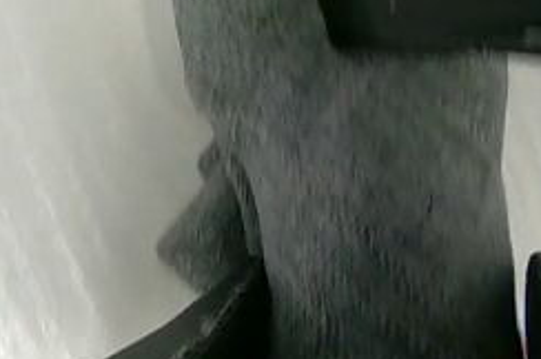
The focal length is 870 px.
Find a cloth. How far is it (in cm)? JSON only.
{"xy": [351, 169], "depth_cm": 13.2}
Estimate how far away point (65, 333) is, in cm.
14.3
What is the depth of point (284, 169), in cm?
13.5
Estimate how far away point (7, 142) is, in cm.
13.9
